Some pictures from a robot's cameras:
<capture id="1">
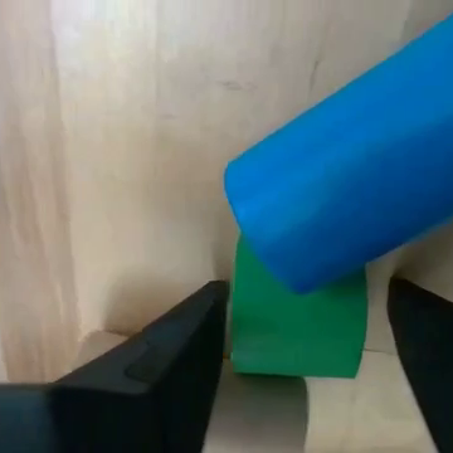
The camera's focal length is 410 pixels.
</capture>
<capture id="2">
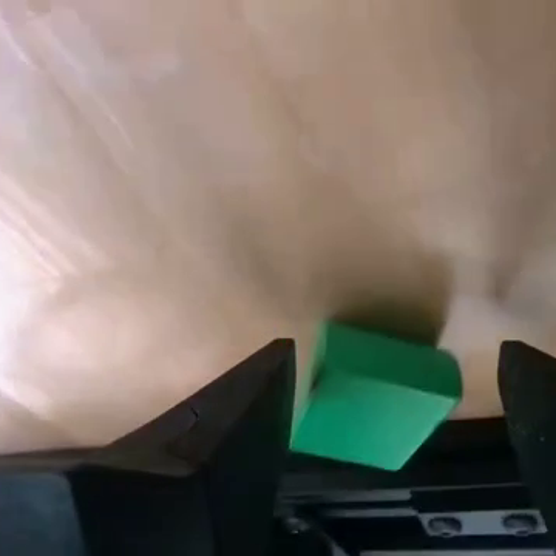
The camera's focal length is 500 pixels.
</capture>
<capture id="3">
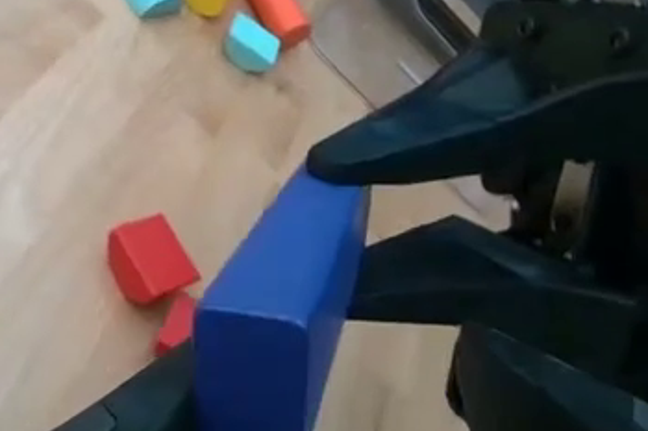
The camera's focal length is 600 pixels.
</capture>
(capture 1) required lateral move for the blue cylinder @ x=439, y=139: Right
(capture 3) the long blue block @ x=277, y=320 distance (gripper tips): 3.8 cm
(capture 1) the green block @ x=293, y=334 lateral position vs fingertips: 0.4 cm left
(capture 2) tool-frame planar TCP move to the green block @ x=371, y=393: 0.6 cm left, 0.3 cm down
